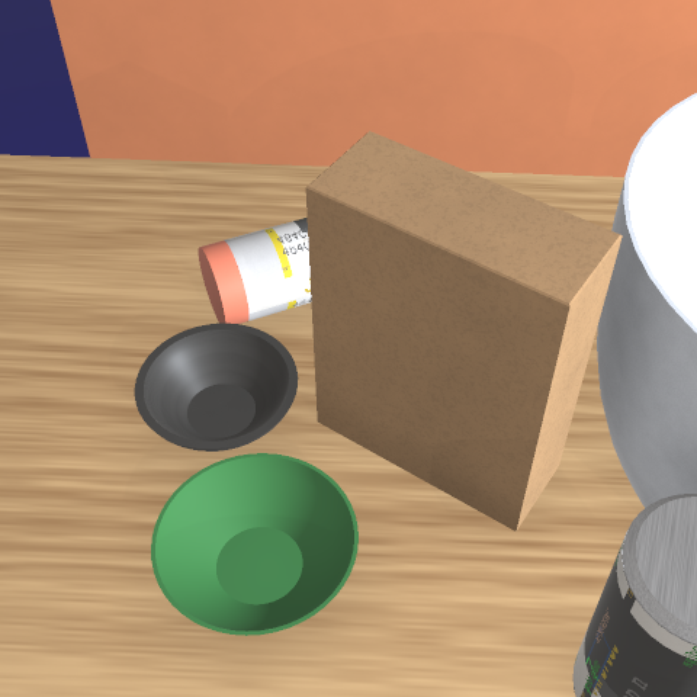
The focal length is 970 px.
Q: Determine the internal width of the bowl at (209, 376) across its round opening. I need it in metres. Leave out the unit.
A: 0.080
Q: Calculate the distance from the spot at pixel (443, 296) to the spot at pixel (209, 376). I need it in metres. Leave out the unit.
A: 0.195
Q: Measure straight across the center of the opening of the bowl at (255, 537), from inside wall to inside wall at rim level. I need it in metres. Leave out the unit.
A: 0.097
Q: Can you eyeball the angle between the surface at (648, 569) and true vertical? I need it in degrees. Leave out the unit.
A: 89
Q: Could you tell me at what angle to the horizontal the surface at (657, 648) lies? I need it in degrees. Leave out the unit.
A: 90
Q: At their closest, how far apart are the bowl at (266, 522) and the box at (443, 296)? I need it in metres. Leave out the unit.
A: 0.041
